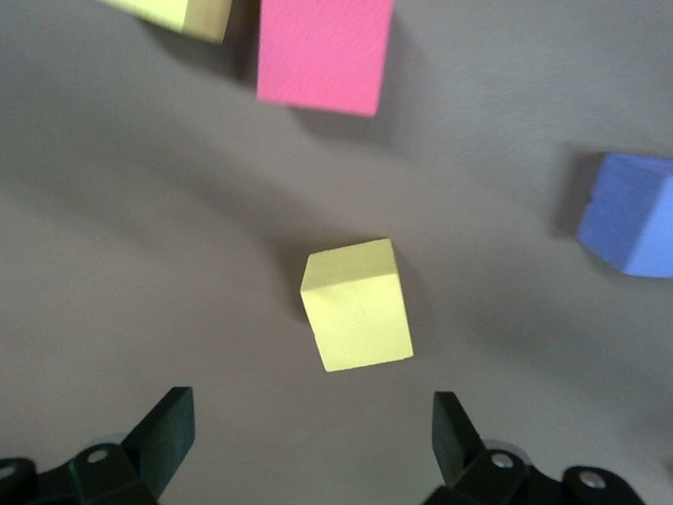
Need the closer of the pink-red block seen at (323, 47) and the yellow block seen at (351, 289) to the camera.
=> Going with the pink-red block.
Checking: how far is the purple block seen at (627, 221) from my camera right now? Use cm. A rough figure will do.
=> The purple block seen at (627, 221) sits about 24 centimetres away.
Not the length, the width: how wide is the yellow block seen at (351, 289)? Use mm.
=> It's about 58 millimetres across.
